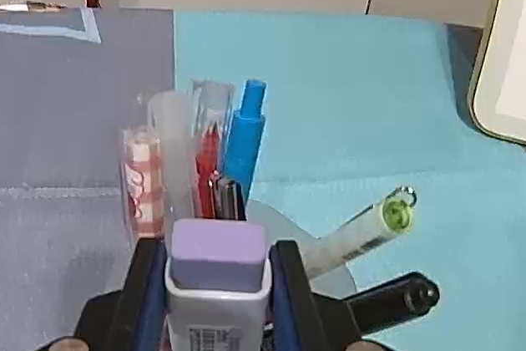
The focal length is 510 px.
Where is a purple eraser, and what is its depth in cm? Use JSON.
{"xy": [214, 253], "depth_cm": 11.0}
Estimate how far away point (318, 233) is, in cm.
27.5
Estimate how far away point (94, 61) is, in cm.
37.2
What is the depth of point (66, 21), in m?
0.409
